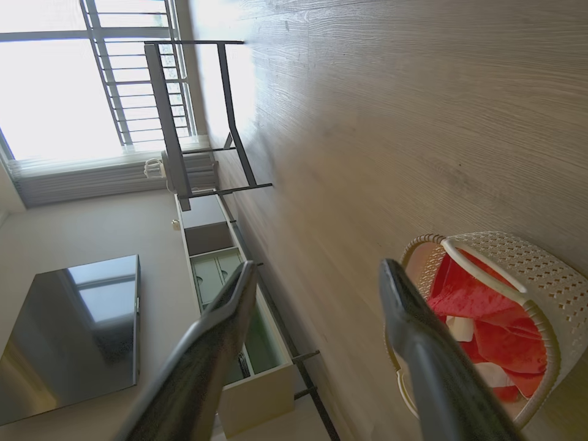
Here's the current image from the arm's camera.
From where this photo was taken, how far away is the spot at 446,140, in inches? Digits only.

19.4

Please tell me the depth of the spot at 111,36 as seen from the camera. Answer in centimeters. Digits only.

289.9

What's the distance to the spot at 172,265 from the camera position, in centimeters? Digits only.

240.0

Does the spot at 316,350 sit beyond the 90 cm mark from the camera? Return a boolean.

true

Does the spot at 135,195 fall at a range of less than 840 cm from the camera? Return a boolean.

true

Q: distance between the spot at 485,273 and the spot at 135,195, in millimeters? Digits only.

3632

